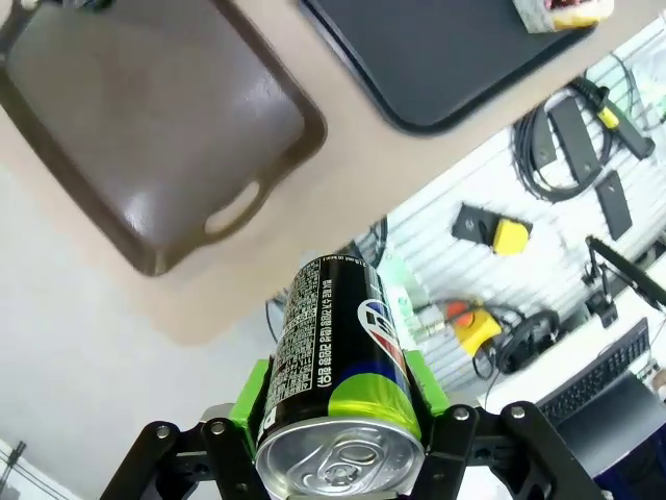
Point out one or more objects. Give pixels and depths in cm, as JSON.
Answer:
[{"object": "slim dark can", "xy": [338, 359], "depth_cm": 11.1}]

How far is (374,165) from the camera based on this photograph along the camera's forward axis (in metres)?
0.407

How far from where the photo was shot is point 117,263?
1.441 ft

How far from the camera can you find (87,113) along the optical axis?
0.346m

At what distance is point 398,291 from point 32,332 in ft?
2.511

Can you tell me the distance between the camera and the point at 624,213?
0.613 meters

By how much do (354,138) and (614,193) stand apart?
57.0 centimetres

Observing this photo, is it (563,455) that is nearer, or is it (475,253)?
(563,455)

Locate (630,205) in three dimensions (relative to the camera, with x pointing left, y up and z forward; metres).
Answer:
(-0.632, 0.104, 0.620)

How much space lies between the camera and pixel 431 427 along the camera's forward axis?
0.322 ft

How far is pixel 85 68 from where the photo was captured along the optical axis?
32.2 cm

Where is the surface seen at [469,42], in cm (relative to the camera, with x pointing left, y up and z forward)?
(-14.9, 23.1, 34.7)

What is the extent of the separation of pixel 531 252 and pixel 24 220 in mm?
863

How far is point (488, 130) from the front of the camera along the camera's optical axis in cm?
39.4

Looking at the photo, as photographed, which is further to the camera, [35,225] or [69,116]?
[35,225]

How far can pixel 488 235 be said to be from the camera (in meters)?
0.605

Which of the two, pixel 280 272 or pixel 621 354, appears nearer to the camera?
pixel 280 272

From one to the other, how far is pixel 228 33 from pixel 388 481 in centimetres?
39.1
